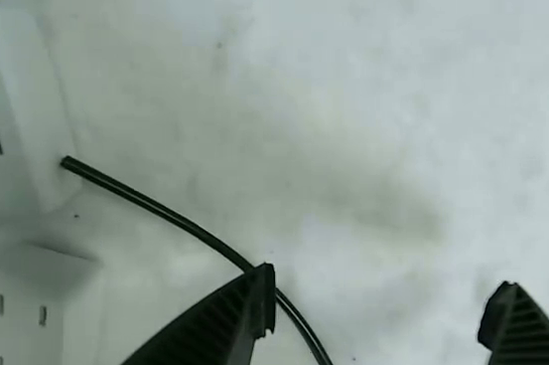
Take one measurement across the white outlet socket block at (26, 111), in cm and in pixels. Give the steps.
Actual span ≈ 6.2 cm
Edges: (26, 13), (26, 215)
Span in the image = 215 - 13 = 202 px
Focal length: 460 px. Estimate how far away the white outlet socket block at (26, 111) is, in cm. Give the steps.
Depth = focal length · actual span / span in the image = 460 · 6.2 / 202 = 14.1 cm
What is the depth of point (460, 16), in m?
0.13
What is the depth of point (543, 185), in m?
0.15
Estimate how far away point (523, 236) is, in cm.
16.1
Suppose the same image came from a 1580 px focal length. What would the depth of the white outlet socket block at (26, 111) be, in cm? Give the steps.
Depth = focal length · actual span / span in the image = 1580 · 6.2 / 202 = 48.5 cm
